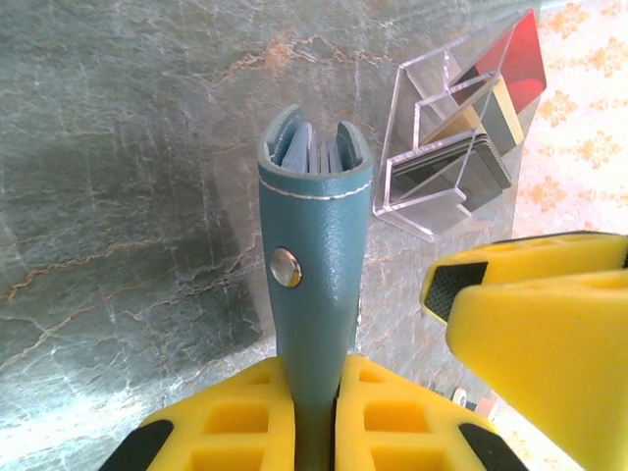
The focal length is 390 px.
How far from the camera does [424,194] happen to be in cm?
21.8

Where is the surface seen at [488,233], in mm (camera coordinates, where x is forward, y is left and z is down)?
(471, -219, -4)

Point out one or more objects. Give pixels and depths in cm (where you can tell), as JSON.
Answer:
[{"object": "grey marbled table", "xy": [119, 177], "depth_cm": 10.9}, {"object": "clear plastic box", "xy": [422, 187]}]

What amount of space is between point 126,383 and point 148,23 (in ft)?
0.352

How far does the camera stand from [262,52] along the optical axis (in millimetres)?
147

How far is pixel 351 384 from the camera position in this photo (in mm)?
76

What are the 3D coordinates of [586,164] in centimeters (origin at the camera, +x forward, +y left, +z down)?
(59.4, -43.1, -11.2)

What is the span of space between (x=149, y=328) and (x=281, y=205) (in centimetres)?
8.7

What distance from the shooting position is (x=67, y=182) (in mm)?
98

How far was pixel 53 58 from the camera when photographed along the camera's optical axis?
0.306 ft

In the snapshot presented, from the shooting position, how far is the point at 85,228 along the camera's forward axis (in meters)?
0.103

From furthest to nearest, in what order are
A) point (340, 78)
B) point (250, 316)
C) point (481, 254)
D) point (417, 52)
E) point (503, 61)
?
point (417, 52) → point (503, 61) → point (340, 78) → point (250, 316) → point (481, 254)

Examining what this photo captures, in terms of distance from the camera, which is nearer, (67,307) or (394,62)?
(67,307)

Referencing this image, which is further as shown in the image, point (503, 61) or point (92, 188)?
point (503, 61)

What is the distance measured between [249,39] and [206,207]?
6.4cm

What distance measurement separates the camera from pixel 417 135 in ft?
0.733

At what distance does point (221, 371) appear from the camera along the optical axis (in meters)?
0.148

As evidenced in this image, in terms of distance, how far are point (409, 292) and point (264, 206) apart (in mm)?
249
